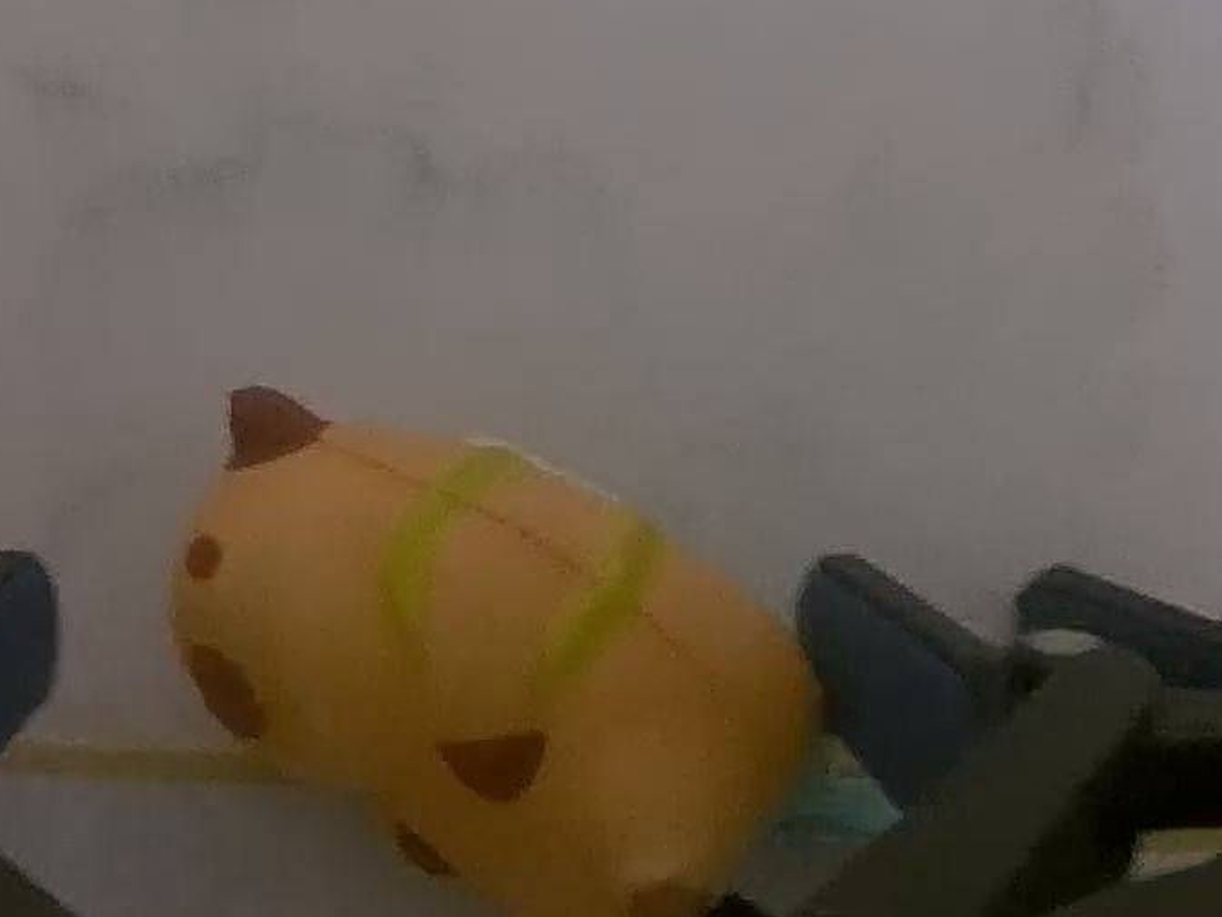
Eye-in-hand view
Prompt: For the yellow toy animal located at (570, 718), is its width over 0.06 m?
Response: no

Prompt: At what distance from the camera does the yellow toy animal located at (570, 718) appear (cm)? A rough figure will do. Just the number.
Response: 13

